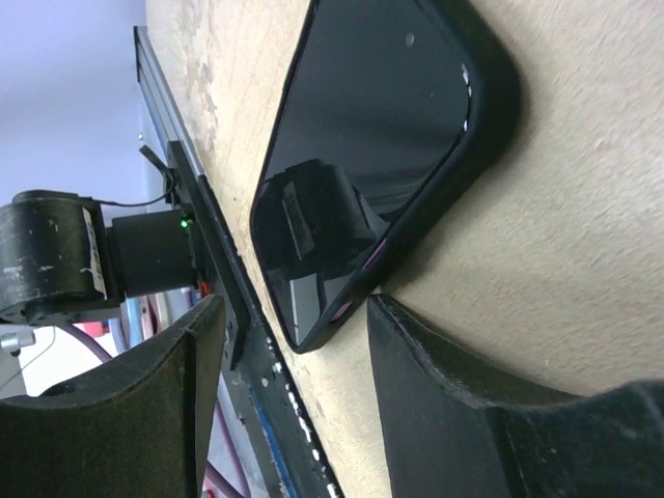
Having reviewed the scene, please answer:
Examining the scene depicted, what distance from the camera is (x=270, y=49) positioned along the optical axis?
0.197m

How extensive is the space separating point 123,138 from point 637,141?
2.013 ft

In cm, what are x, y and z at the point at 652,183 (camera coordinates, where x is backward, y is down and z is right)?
(-7.5, -1.1, 5.1)

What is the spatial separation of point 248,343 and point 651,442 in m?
0.275

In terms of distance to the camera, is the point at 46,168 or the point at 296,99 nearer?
the point at 296,99

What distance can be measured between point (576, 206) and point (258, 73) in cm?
16.7

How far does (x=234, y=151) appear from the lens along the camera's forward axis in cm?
26.6

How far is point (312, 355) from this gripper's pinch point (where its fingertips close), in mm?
73

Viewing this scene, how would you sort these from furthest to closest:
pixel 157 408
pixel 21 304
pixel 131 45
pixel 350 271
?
pixel 131 45
pixel 21 304
pixel 350 271
pixel 157 408

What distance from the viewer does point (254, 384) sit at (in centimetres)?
29.7

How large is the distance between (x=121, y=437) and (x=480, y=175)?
0.088 metres

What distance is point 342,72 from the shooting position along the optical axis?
12.8 centimetres

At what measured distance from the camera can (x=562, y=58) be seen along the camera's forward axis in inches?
3.33

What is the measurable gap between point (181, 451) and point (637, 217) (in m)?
0.096

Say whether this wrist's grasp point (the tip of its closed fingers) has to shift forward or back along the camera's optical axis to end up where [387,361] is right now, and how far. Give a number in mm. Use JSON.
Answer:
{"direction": "back", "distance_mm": 32}

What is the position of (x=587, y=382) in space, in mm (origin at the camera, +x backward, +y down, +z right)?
(-91, 26, 50)

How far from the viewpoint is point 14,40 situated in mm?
439

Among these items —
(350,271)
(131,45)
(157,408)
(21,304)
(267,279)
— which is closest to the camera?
(157,408)

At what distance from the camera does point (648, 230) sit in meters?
0.077

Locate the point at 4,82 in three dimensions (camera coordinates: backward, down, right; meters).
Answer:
(-0.463, -0.181, -0.355)

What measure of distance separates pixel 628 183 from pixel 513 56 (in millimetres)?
34

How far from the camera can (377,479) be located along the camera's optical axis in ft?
0.584

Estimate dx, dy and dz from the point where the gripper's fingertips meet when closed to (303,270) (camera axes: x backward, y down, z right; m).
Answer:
(-0.024, -0.009, 0.001)

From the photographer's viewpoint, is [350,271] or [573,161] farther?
[350,271]

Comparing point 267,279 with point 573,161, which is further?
point 267,279

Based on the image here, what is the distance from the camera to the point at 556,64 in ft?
0.281

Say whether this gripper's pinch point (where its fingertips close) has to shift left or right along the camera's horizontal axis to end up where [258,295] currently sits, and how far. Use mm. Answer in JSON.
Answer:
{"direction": "left", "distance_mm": 33}
